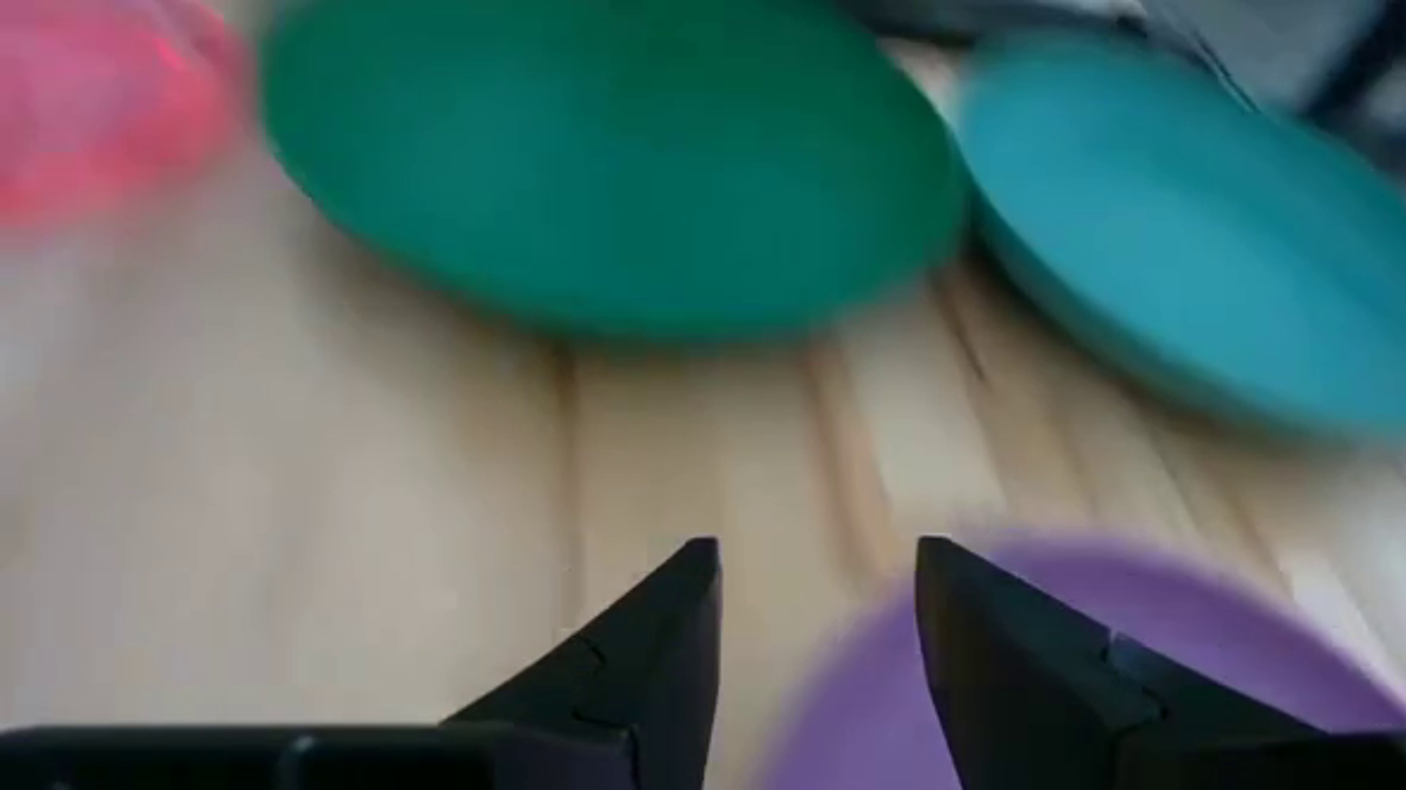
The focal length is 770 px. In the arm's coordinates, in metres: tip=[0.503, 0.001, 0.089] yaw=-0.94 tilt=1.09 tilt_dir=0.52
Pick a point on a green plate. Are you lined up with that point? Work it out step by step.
Green plate: at (653, 167)
Going straight down, the gripper lands at: (710, 778)
Offset right in the image ≈ -0.038 m
Offset up in the image ≈ 0.232 m
Image right, in the arm's axes = (cos(yaw), sin(yaw)) = (cos(-0.94), sin(-0.94)) = (0.590, -0.808)
Image up, in the arm's axes = (-sin(yaw), cos(yaw)) = (0.808, 0.590)
Move = offset right × image right + offset up × image up = -0.038 × (0.590, -0.808) + 0.232 × (0.808, 0.590) = (0.165, 0.168) m
Goal = tip + move = (0.503, 0.001) + (0.165, 0.168) = (0.668, 0.169) m
Distance to move = √(0.165² + 0.168²) = 0.235 m
Lined up (within 0.02 m)? 0.235 ≥ 0.02, so no
